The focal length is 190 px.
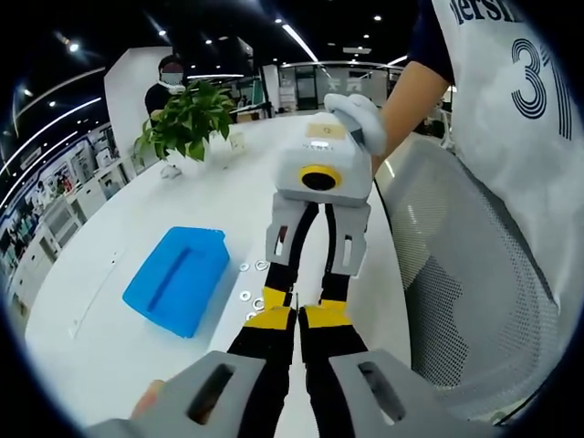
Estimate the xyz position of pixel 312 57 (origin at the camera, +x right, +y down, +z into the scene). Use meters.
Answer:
(0.533, -5.006, 4.385)

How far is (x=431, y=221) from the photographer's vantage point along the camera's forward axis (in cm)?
25.9

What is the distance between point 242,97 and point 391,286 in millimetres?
6489

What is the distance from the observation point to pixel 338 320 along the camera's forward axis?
86 mm

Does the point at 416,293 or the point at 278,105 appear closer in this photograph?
the point at 416,293

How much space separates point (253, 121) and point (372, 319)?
5.856 feet

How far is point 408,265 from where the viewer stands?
0.271 meters

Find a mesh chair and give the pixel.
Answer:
(456, 273)

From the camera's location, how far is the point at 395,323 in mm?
185

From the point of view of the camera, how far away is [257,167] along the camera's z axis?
0.605m

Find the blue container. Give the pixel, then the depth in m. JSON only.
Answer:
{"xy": [179, 278], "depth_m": 0.265}

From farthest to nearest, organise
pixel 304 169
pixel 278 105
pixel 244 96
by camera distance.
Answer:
pixel 278 105 → pixel 244 96 → pixel 304 169

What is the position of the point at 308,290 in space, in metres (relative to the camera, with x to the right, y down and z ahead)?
(0.018, 0.095, 0.243)

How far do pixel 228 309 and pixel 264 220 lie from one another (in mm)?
193

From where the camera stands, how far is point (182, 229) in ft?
0.971

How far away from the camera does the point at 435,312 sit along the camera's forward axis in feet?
0.626

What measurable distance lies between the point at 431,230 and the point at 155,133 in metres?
0.791

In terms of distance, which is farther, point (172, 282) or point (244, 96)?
point (244, 96)

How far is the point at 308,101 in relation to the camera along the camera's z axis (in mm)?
5444
